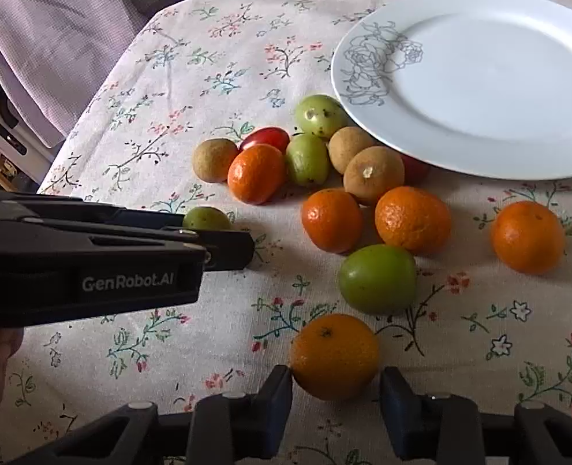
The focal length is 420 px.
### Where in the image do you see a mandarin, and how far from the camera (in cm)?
(335, 355), 13.2 cm

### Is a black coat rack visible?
no

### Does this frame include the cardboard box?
no

